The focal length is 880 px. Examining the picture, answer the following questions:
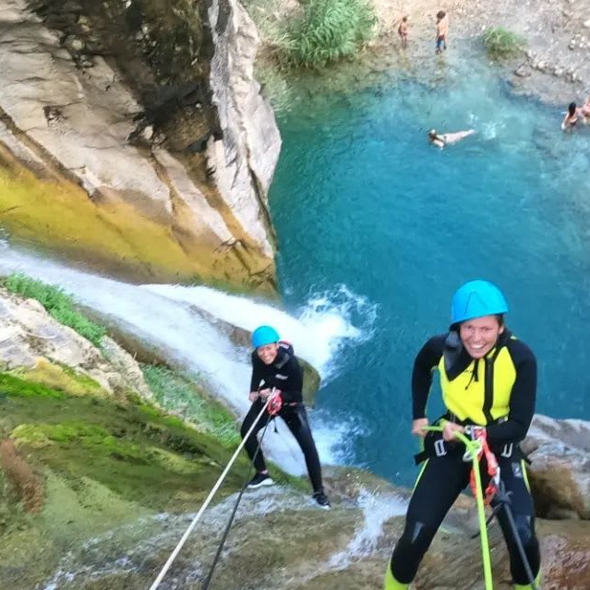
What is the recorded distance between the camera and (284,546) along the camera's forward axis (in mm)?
5554

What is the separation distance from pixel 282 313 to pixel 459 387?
881 cm

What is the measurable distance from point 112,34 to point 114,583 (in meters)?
7.04

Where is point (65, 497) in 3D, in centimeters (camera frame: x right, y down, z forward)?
(-144, 126, 539)

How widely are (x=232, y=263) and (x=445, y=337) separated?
8.42m

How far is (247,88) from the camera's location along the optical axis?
13.2m

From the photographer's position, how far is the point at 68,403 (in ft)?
21.0

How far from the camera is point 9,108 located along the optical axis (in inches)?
403

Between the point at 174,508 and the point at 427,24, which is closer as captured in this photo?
the point at 174,508

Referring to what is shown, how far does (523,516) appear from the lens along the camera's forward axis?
398cm

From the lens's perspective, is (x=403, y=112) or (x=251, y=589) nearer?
(x=251, y=589)

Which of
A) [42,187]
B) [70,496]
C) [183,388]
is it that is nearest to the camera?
[70,496]

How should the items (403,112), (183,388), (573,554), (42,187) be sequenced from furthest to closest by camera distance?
(403,112), (42,187), (183,388), (573,554)

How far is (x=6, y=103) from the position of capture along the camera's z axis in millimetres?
10203

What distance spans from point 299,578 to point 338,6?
14.8m

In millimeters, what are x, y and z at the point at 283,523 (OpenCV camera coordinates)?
(-81, 1560, 5962)

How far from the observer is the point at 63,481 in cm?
548

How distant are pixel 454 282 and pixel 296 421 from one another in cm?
814

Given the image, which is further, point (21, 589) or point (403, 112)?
point (403, 112)

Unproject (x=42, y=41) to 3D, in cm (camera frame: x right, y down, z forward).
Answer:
(-284, -284, 984)

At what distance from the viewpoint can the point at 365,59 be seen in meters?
18.7

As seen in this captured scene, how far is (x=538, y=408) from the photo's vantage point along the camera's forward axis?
40.7 feet

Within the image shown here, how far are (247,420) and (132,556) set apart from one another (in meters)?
1.53
